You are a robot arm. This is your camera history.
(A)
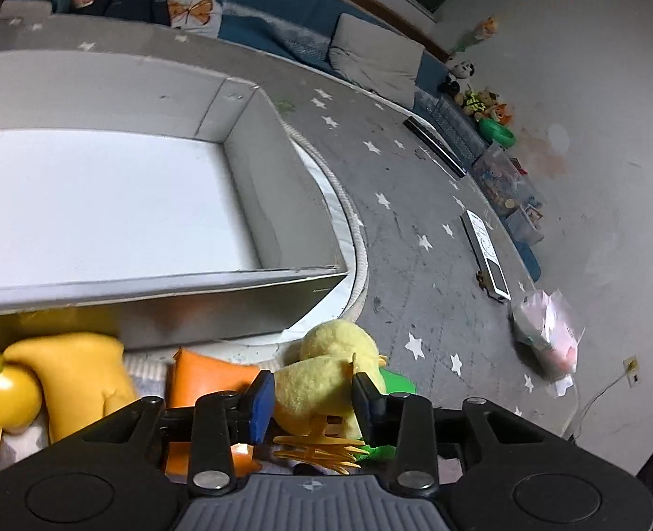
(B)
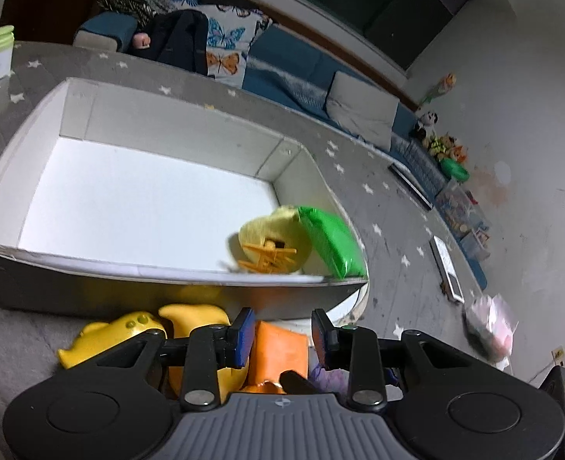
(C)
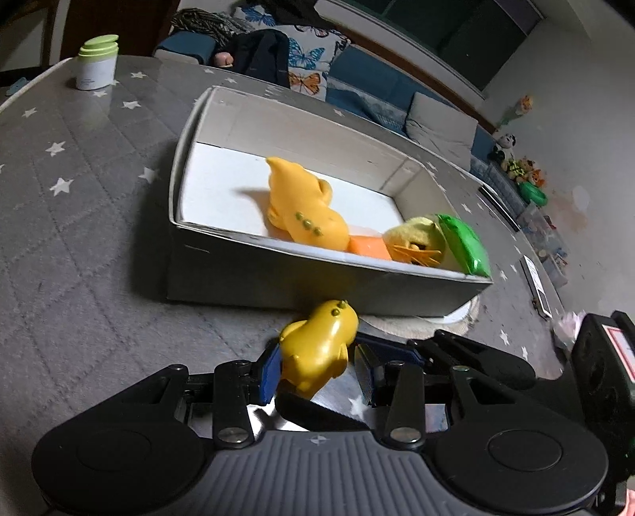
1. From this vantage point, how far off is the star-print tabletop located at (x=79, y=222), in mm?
about 171 mm
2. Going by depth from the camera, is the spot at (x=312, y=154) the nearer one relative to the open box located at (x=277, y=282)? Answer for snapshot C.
no
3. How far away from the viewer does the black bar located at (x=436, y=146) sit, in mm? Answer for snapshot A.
about 658 mm
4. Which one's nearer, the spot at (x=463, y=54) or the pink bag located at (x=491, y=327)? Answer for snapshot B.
the pink bag located at (x=491, y=327)
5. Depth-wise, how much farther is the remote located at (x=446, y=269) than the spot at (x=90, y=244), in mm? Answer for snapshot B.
about 311 mm
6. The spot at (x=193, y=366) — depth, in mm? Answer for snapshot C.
about 164 mm
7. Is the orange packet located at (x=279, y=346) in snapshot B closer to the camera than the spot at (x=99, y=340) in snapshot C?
no
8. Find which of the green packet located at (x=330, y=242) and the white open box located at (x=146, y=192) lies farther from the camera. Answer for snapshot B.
the white open box
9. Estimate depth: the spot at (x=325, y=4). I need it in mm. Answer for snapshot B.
about 2045 mm
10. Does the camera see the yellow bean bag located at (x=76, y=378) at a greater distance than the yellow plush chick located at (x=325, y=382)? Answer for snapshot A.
no
